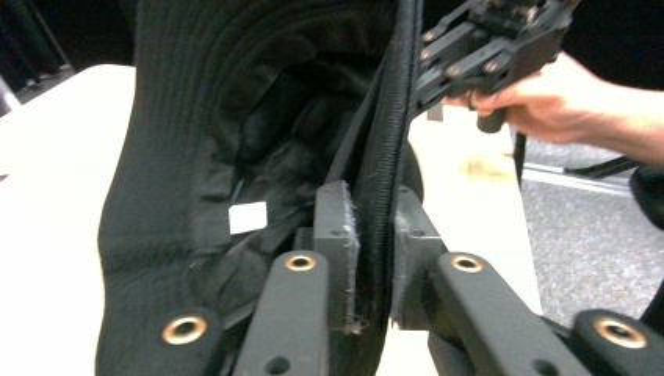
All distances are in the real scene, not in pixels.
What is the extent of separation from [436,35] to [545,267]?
1033 millimetres

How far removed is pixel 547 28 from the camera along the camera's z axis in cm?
22.2

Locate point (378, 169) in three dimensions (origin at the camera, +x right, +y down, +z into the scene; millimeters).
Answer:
(12, -5, 88)

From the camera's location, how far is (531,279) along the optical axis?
0.844ft

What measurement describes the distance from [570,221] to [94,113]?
4.440 ft

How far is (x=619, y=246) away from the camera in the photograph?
42.59 inches

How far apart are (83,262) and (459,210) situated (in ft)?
1.048

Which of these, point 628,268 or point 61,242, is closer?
point 61,242

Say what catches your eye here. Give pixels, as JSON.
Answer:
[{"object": "white label", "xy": [246, 216]}]

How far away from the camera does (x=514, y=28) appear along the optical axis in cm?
22.8

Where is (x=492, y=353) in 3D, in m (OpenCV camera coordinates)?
(0.024, 0.024, 0.050)

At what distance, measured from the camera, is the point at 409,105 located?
8.6 centimetres

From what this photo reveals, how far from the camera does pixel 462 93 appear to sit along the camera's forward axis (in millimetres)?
224

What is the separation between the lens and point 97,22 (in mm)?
1043

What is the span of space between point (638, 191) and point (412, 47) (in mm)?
359

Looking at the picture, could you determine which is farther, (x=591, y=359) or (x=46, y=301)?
(x=46, y=301)

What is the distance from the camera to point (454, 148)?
0.373 metres

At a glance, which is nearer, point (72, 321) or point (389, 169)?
point (389, 169)
